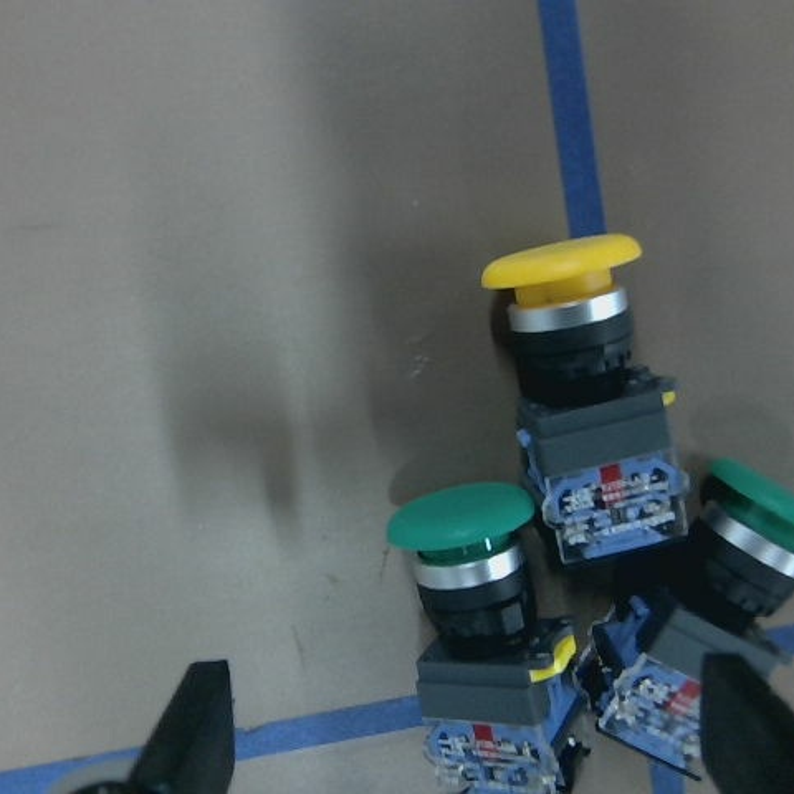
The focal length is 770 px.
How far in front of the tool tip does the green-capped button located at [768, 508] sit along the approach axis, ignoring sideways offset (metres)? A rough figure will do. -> 0.03 m
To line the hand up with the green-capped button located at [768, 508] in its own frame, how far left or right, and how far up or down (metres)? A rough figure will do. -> 0.08 m right and 0.03 m up
